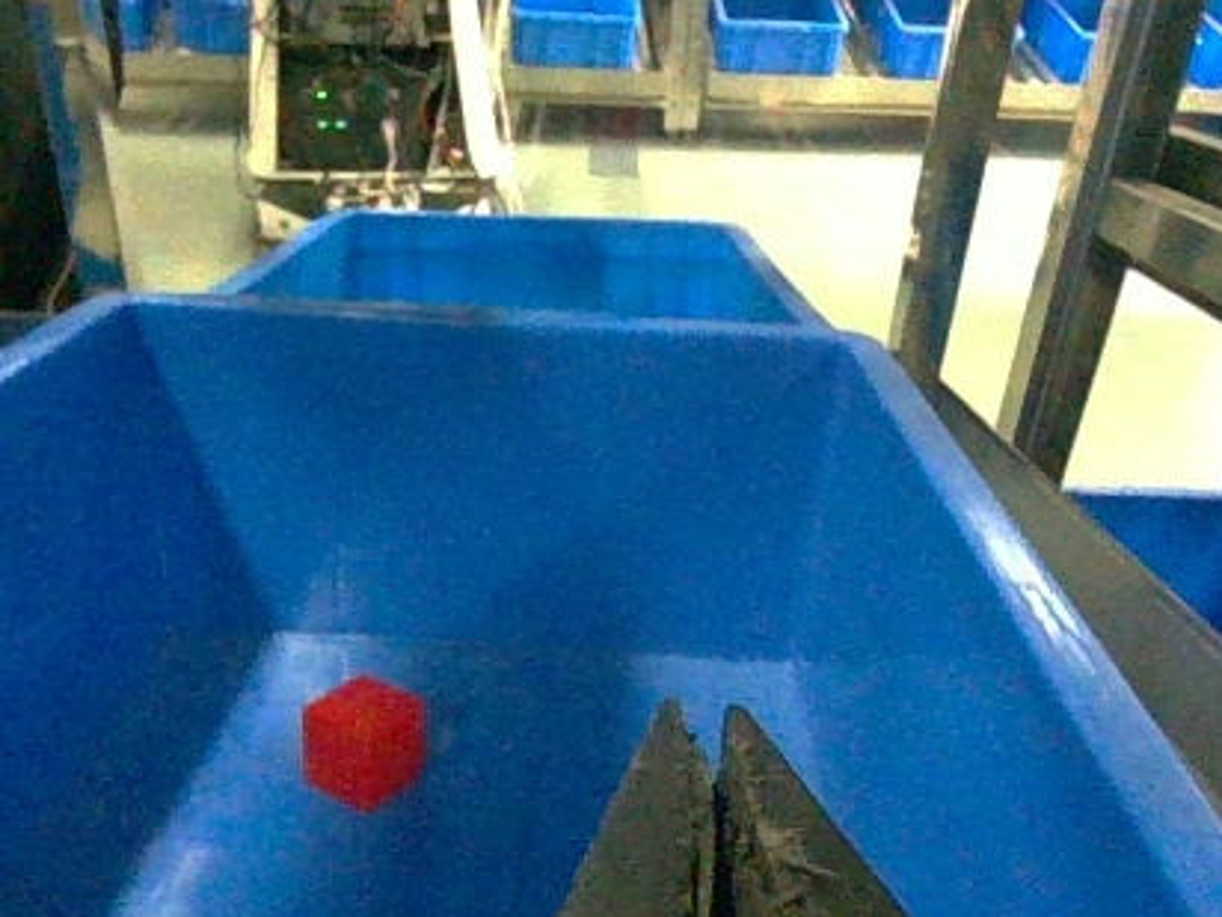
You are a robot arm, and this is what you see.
The block at [360, 740] has a width of 5.0 cm.
